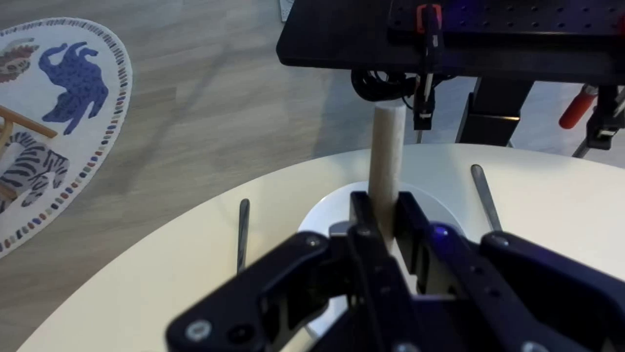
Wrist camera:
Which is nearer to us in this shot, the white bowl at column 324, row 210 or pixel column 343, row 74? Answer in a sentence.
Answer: Out of the white bowl at column 324, row 210 and pixel column 343, row 74, closest to the camera is the white bowl at column 324, row 210.
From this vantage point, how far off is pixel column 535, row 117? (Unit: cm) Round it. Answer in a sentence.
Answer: From where the picture was taken, pixel column 535, row 117 is about 132 cm away.
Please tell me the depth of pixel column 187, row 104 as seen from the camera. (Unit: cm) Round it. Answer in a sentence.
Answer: The range from the camera to pixel column 187, row 104 is 161 cm.
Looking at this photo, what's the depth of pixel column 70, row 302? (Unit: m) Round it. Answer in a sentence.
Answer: Pixel column 70, row 302 is at a depth of 0.44 m.
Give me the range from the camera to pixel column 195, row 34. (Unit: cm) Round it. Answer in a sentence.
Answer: The depth of pixel column 195, row 34 is 184 cm.
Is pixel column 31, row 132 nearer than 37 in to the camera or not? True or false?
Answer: false
